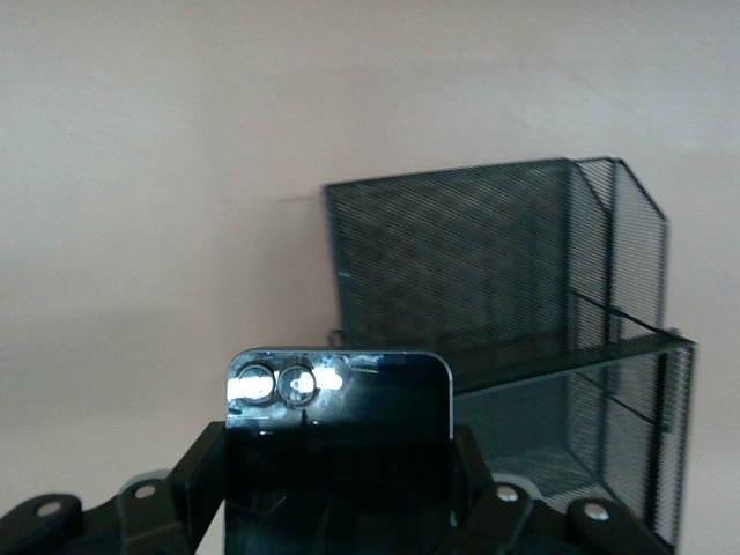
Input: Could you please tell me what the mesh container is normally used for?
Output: It is normally used for storing and organising items such as papers, mail or small supplies.
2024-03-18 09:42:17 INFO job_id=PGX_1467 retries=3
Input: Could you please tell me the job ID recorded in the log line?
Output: The job ID recorded in the log line is PGX_1467.
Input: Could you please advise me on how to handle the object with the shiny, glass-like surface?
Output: Please hold it gently but securely by its sides, and avoid dropping it or scratching its glossy surface and lenses.
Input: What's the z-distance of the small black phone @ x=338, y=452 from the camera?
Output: 0.143 metres
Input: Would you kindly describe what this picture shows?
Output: A glossy dark device with two round camera lenses is between the black jaws of a gripper, in front of a black wire mesh organiser and a plain pale surface.
